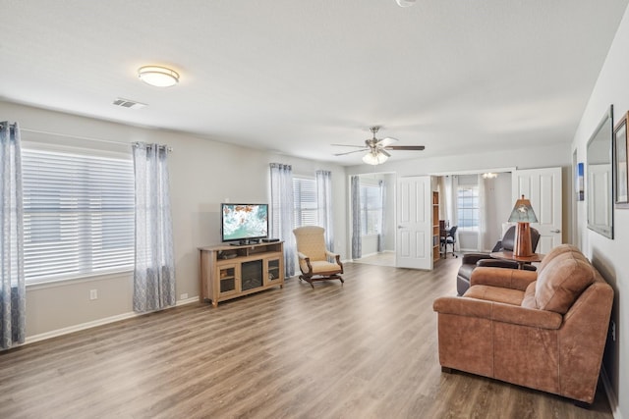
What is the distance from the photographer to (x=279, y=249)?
5.95m

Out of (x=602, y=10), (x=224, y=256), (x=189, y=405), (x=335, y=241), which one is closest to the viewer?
(x=602, y=10)

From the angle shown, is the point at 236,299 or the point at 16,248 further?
the point at 236,299

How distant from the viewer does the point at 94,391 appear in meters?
2.57

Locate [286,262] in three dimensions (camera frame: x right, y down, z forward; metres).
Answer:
(-0.55, 1.04, 6.57)

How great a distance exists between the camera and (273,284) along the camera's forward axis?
5.67 metres

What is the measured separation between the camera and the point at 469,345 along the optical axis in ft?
8.55

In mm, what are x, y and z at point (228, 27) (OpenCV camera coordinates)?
(-537, -1136, 2090)

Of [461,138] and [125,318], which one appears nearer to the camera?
[125,318]

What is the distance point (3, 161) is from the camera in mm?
3357

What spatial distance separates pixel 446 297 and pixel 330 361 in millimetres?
1159

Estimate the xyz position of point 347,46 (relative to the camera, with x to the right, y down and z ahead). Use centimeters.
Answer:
(23, -114, 234)

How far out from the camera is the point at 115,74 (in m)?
2.77

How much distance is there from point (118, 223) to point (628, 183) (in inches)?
192

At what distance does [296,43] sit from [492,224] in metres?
9.05

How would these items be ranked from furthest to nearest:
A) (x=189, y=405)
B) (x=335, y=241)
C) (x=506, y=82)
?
(x=335, y=241)
(x=506, y=82)
(x=189, y=405)

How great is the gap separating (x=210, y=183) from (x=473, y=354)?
4293 millimetres

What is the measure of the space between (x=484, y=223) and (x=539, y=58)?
310 inches

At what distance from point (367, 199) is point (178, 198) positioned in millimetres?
5697

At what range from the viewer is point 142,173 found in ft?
14.5

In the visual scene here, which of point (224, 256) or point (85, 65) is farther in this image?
point (224, 256)

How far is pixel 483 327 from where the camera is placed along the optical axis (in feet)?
8.36

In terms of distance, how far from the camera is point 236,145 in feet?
19.0
